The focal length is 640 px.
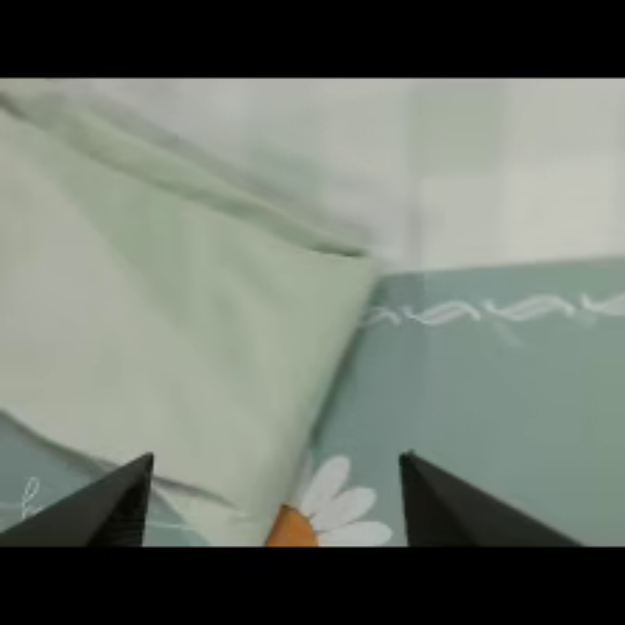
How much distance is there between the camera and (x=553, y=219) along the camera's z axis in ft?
0.864

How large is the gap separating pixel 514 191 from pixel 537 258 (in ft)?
0.098

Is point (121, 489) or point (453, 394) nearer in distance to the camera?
point (121, 489)

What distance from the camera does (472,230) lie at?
0.921 feet

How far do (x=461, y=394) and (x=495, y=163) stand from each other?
0.334 feet

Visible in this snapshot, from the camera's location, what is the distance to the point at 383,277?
0.997ft

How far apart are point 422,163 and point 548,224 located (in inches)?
2.42

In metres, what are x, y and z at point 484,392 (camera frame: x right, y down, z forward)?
(0.094, 0.020, 0.283)

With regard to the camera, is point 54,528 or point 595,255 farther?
point 595,255

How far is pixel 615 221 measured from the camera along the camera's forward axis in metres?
0.251

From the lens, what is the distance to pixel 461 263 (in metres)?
0.285

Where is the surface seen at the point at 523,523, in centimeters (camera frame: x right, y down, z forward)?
(5.6, 3.9, 14.3)

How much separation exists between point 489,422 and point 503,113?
0.133 metres

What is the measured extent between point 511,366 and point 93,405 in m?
0.236

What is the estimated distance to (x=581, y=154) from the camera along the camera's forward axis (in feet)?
0.840

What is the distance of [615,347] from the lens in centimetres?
25.4

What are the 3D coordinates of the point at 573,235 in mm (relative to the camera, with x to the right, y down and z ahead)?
(122, -45, 260)

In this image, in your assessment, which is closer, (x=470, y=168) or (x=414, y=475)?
(x=414, y=475)

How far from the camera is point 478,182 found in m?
0.277

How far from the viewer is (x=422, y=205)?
0.291 m

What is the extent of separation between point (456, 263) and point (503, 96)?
7.1cm
